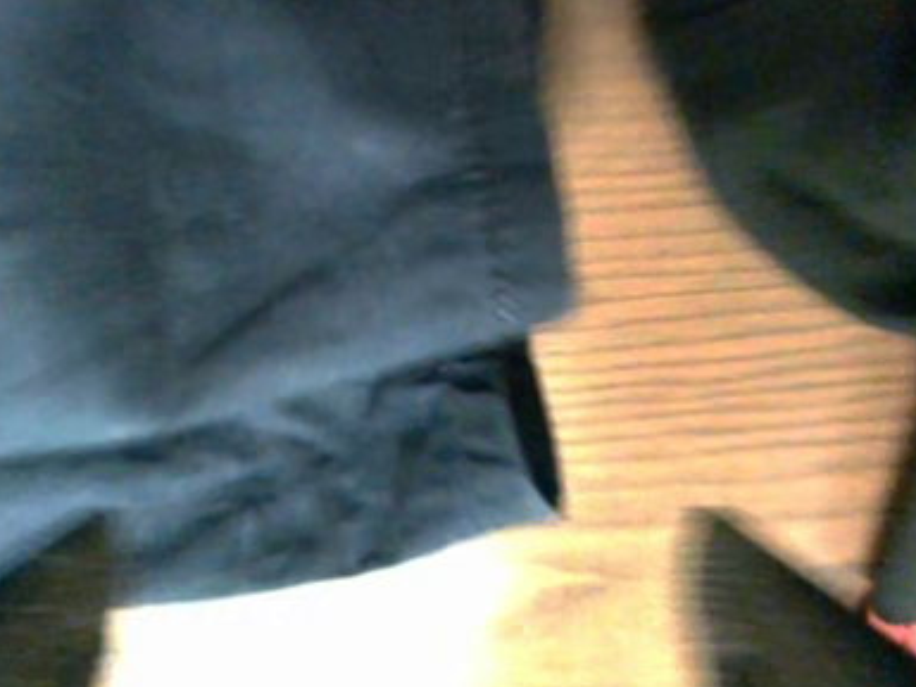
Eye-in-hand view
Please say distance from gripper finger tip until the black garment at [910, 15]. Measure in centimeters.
That's about 12.2 centimetres.
